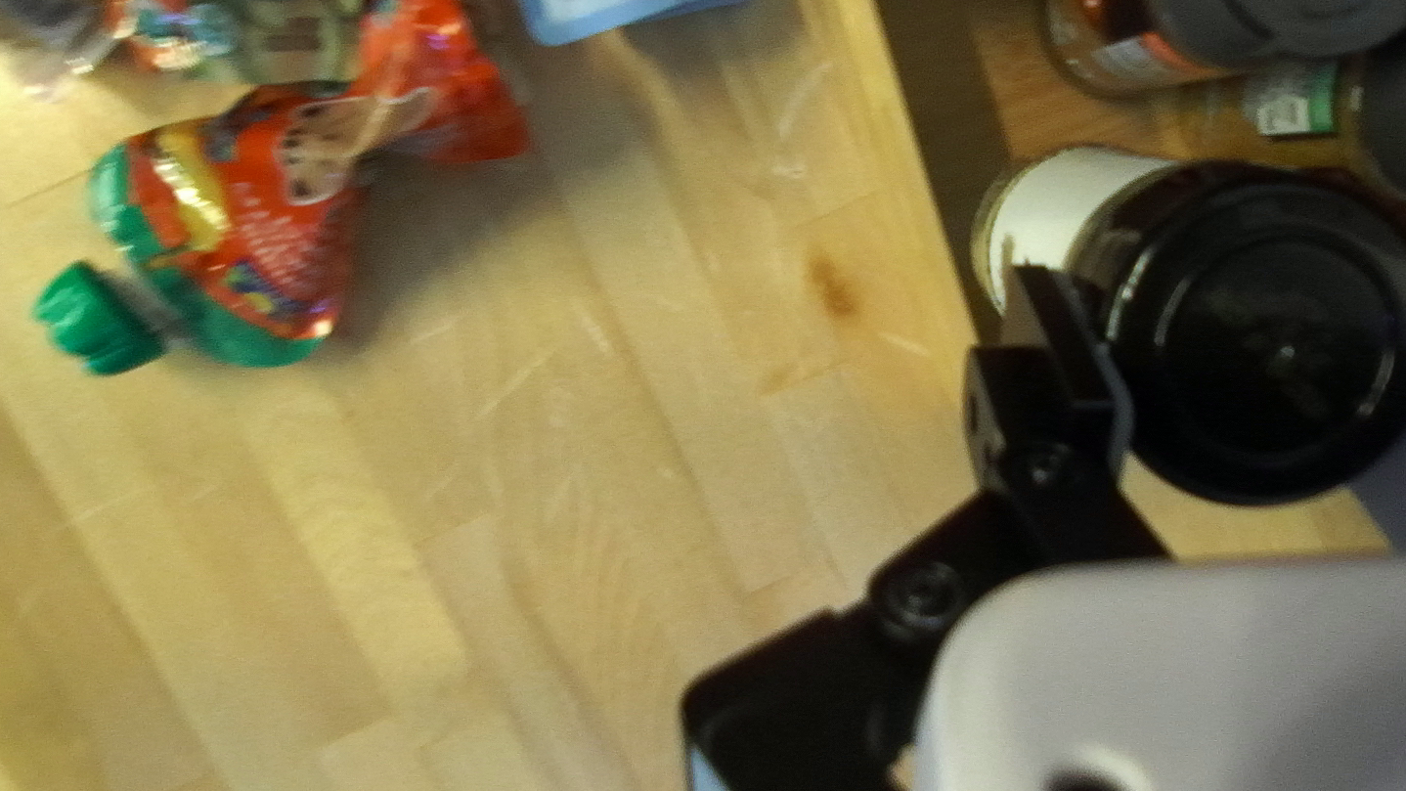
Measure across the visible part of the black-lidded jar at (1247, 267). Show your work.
Actual size ≈ 3.6 cm
Opposite edges: (1123, 379), (1337, 187)
Size in pixels = sqrt((1337 - 1123)^2 + (379 - 187)^2) = 288 px
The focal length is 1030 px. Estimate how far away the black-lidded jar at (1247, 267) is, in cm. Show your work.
Depth = focal length * actual size / size in pixels = 1030 * 3.6 / 288 = 12.9 cm
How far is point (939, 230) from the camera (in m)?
0.244
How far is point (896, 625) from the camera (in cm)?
10.9
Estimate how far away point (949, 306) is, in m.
0.249
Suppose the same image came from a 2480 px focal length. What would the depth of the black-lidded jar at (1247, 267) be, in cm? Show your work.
Depth = focal length * actual size / size in pixels = 2480 * 3.6 / 288 = 31.0 cm
